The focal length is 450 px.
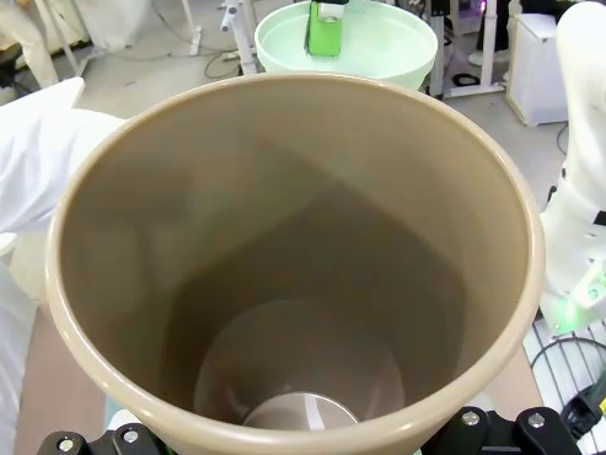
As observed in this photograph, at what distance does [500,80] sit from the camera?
227.8cm

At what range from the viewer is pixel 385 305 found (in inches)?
5.60

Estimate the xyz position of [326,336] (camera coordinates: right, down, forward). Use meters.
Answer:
(0.009, 0.039, 0.157)

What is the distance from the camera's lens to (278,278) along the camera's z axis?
5.92 inches

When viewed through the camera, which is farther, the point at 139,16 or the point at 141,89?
the point at 139,16

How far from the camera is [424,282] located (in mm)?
125

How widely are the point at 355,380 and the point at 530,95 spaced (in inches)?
83.08

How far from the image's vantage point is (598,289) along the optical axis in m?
0.56

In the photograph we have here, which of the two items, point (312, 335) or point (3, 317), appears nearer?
point (312, 335)

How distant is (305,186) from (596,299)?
2.059ft

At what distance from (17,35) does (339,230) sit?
3.60 metres

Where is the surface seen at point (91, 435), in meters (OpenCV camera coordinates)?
(-0.232, 0.236, 0.423)

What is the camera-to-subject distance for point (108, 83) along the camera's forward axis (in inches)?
119.06

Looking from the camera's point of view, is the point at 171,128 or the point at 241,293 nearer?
the point at 171,128

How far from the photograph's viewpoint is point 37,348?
0.51 meters

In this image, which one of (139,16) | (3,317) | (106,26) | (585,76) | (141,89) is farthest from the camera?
(139,16)

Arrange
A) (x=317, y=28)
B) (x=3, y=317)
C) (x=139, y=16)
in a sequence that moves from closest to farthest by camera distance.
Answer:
(x=317, y=28)
(x=3, y=317)
(x=139, y=16)

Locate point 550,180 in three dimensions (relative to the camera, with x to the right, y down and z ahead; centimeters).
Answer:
(110.8, -20.4, 178.3)

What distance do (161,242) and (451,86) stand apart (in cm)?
243.2

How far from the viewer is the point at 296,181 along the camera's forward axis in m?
0.13

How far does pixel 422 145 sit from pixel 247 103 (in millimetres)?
47

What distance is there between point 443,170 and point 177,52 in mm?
3438

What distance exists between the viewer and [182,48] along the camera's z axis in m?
3.15
